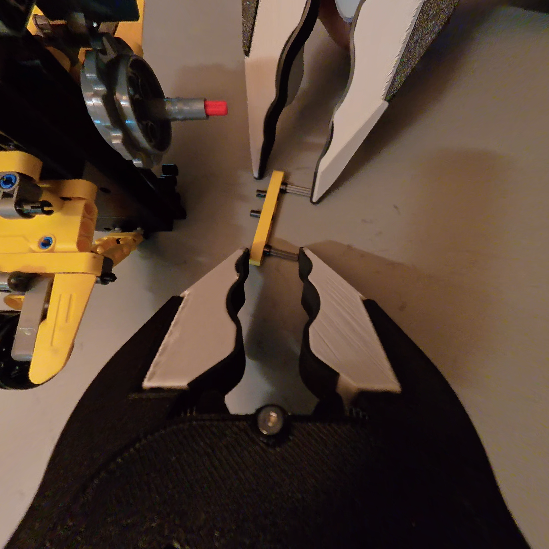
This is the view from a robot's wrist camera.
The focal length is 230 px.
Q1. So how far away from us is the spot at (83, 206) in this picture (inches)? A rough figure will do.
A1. 4 in

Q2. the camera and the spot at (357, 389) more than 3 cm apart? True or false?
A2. True

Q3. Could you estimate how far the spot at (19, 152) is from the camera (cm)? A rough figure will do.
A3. 8 cm

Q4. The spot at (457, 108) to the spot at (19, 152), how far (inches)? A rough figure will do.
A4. 10 in

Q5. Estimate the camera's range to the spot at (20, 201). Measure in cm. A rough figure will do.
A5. 8 cm

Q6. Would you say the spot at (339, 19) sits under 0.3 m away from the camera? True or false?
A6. True

